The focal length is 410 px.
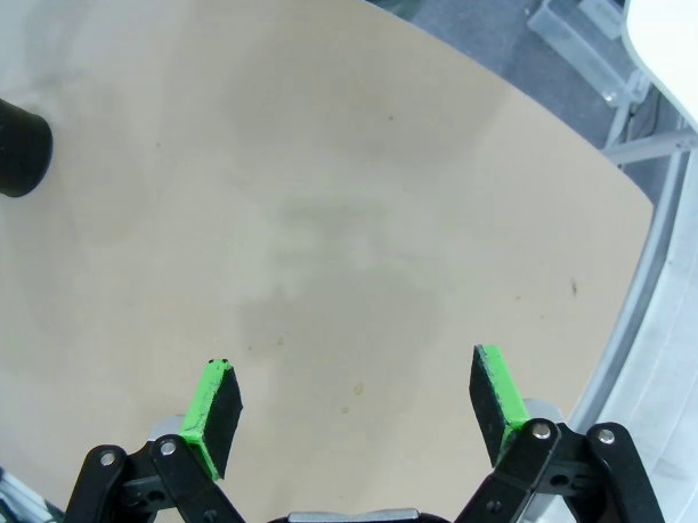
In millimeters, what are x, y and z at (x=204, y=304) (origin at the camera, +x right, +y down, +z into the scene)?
(-117, 35, 321)

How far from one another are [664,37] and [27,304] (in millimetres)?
794

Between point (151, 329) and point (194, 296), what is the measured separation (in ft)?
0.16

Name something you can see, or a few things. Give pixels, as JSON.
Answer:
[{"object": "black mesh pen holder", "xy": [8, 142]}]

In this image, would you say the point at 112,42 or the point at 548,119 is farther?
the point at 548,119

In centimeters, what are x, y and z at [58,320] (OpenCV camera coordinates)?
(-25.8, 5.2, 30.2)

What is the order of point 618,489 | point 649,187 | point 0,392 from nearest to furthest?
point 618,489 < point 0,392 < point 649,187

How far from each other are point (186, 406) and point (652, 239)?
1.70m

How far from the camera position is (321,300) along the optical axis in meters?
0.33

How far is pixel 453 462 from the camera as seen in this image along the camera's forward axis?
0.35 m

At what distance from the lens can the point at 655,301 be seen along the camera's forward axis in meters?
1.22

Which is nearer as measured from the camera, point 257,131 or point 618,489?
point 618,489

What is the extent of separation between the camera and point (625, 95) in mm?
1283

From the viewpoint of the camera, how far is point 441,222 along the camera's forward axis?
34.5 cm

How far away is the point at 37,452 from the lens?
298 mm

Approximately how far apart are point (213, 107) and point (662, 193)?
6.100 feet

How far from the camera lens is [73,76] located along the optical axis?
0.972 feet

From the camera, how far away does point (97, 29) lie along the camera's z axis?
0.30 metres
